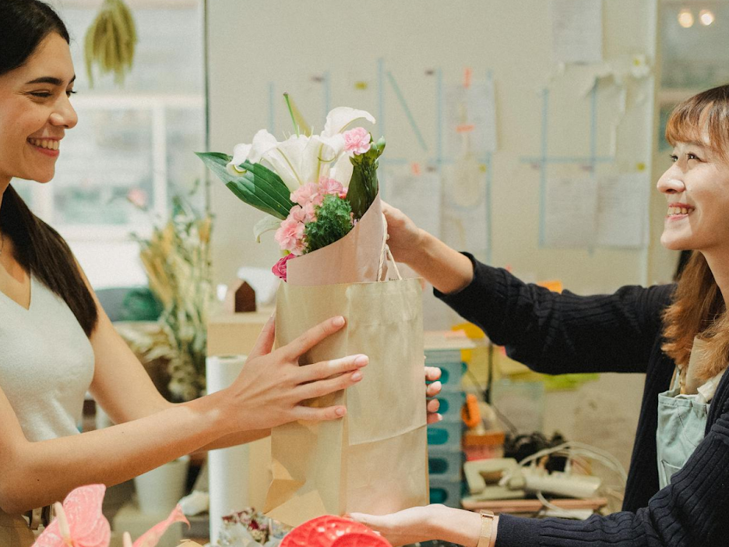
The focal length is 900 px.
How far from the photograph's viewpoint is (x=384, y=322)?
1230mm

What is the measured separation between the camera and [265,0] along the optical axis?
291cm

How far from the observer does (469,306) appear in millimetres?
1799

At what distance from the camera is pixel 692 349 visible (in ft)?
5.21

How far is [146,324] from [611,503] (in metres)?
1.76

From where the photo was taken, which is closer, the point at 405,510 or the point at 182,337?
the point at 405,510

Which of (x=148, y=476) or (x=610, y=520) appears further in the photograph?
(x=148, y=476)

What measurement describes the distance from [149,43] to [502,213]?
80.1 inches

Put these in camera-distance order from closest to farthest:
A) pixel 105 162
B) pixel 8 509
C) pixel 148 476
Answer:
1. pixel 8 509
2. pixel 148 476
3. pixel 105 162

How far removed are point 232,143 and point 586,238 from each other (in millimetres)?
1208

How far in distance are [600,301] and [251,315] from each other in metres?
1.01

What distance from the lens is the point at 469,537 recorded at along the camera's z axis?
1.27 metres

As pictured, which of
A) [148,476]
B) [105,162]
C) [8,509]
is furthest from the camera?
[105,162]

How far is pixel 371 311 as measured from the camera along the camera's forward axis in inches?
47.8

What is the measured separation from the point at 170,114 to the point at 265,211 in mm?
3389

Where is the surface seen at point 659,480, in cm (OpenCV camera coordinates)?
(54, 38, 165)

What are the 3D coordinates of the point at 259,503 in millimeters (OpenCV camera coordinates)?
(-241, 530, 2044)

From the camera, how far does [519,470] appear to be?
2.23 meters

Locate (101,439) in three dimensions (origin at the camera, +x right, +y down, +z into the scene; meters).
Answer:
(-0.36, 0.23, 1.21)

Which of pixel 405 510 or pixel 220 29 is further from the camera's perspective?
pixel 220 29

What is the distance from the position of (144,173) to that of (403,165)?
78.1 inches

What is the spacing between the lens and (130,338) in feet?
10.4

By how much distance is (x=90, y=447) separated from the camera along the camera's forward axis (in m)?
1.20
